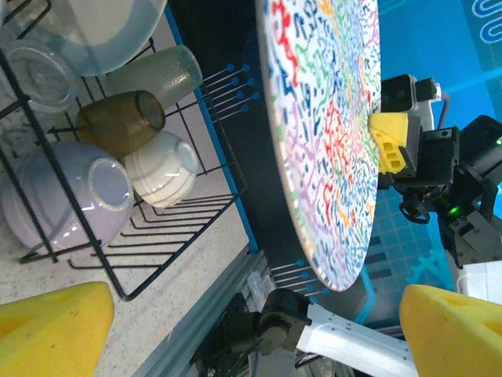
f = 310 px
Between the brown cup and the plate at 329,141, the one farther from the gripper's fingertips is the brown cup.
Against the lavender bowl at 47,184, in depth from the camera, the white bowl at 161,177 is farther.
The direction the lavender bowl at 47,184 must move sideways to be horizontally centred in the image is right.
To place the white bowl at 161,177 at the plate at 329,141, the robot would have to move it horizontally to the right in the image.
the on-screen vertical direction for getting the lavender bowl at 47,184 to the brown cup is up
